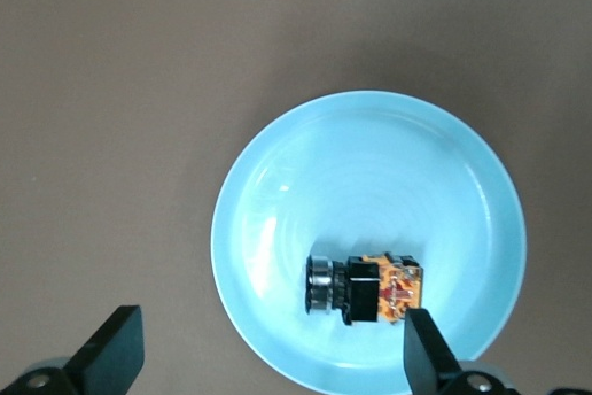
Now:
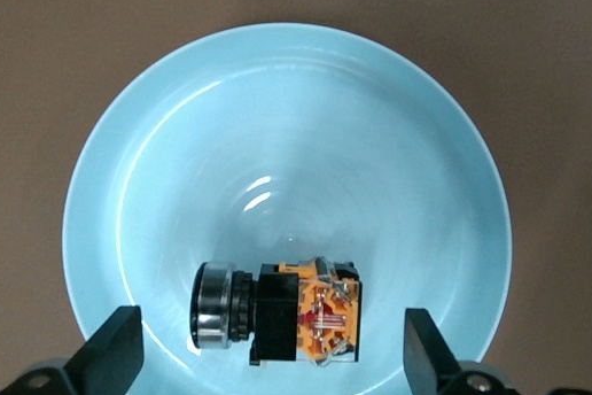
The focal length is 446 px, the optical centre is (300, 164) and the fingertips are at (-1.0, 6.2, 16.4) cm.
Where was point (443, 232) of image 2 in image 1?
[476, 233]
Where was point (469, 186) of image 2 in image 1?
[494, 201]
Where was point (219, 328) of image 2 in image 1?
[326, 300]
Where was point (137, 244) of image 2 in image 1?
[256, 241]
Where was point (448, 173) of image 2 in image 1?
[479, 193]
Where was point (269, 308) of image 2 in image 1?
[360, 285]
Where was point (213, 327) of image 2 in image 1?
[322, 299]
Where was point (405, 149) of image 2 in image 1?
[448, 175]
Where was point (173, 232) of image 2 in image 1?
[283, 233]
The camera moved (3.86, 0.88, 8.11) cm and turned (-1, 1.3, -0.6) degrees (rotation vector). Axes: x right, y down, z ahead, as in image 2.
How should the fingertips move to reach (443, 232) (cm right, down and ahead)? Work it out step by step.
Same point in image 1: (476, 233)
Lens distortion: small, but the parallax is too slight for a reliable depth
Depth by eye: about 19.3 cm
Right of the camera = (x - centre x) * depth / focal length = (443 - 300) * 19.3 / 446 = 6.2 cm
Down from the camera = (y - centre y) * depth / focal length = (232 - 164) * 19.3 / 446 = 2.9 cm
From the fingertips = (right, down, depth) - fingertips = (6.2, 2.9, 19.3) - (-1.0, 6.2, 16.4) = (7.2, -3.3, 2.9) cm
Is that point where the fingertips would close? no
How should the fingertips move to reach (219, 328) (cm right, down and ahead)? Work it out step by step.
Same point in image 1: (326, 300)
Lens distortion: small
Corrected for the turn = (326, 300) rotated by (1, -1.3, 0.6) degrees = (314, 292)
Parallax in x = 314 - 219 = 95 px
Pixels from centre = 314 - 300 = 14 px
Depth = (focal length * move right - pixels from centre * move ahead) / parallax = (446 * 3.86 - 14 * 8.11) / 95 = (1721.56 - 113.54) / 95 = 1608.02 / 95 = 16.9 cm
Right of the camera = (x - centre x) * depth / focal length = (219 - 300) * 16.9 / 446 = -3.1 cm
Down from the camera = (y - centre y) * depth / focal length = (328 - 164) * 16.9 / 446 = 6.2 cm
From the fingertips = (right, down, depth) - fingertips = (-3.1, 6.2, 16.9) - (-1.0, 6.2, 16.4) = (-2.1, 0.0, 0.5) cm
Is that point where the fingertips would close? maybe
